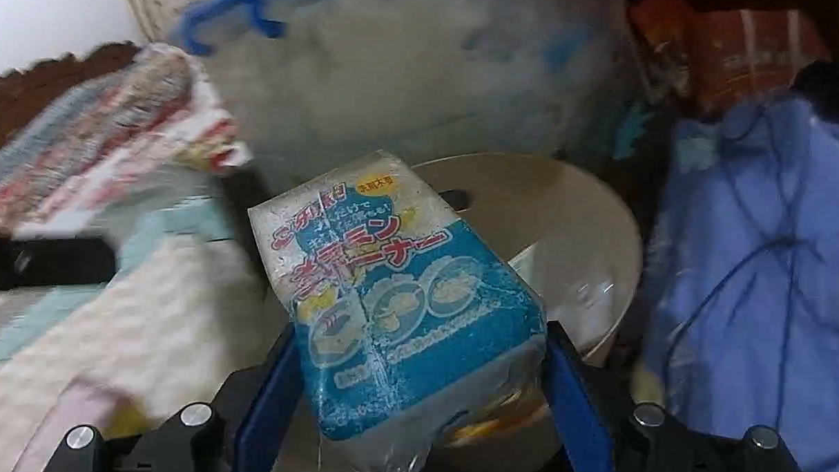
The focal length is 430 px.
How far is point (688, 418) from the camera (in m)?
0.271
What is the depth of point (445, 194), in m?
0.335
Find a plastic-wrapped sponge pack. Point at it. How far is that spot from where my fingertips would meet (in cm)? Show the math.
Where the fingertips would meet: at (425, 348), depth ≈ 12.9 cm
Plastic-wrapped sponge pack: at (395, 291), depth ≈ 10.9 cm
Ahead = object depth − fingertip depth = 10.9 − 12.9 = -2.0 cm
Right of the fingertips ≈ -0.8 cm
Down from the fingertips ≈ -2.1 cm
Straight-line distance = √(ahead² + right² + down²) = √((-2.0)² + (-0.8)² + (-2.1)²) = 3.0 cm
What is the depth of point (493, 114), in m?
0.309
